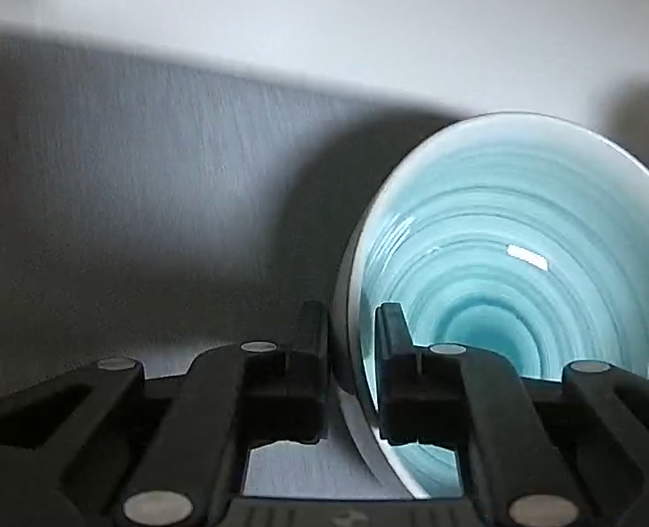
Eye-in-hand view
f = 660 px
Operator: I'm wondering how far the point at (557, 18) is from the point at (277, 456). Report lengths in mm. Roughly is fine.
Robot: 219 millimeters
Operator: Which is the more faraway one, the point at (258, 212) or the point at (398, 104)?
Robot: It's the point at (398, 104).
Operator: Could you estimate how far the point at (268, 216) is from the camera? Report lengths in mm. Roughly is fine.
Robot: 190 millimeters.
